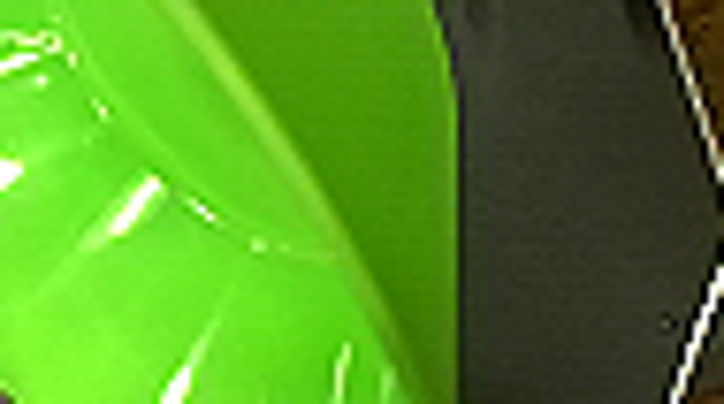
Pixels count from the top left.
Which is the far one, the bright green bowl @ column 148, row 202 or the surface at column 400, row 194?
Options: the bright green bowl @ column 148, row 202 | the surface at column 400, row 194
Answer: the bright green bowl @ column 148, row 202
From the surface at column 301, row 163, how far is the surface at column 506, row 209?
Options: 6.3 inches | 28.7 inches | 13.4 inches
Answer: 13.4 inches
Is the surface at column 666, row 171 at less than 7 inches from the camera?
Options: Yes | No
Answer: No
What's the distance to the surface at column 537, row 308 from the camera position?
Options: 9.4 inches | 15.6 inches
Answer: 15.6 inches
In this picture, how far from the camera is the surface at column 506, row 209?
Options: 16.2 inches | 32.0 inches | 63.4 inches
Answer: 16.2 inches
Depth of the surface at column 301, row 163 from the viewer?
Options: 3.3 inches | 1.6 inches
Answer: 3.3 inches
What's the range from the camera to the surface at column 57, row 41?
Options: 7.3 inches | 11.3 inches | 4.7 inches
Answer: 7.3 inches
